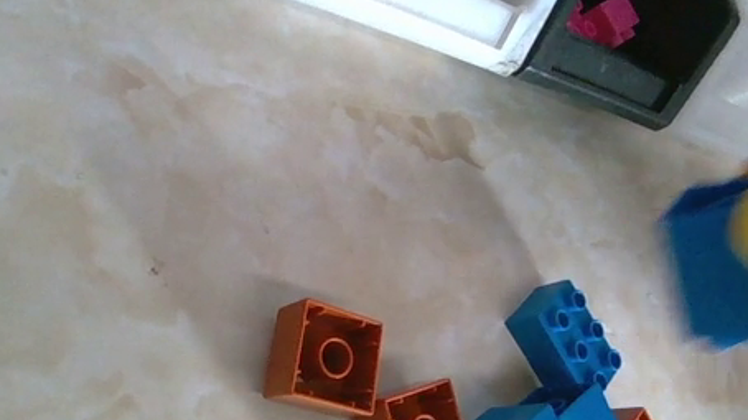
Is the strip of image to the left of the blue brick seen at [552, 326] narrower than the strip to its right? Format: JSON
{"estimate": "no"}
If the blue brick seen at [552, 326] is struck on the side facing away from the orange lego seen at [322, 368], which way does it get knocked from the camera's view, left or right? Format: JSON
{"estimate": "left"}
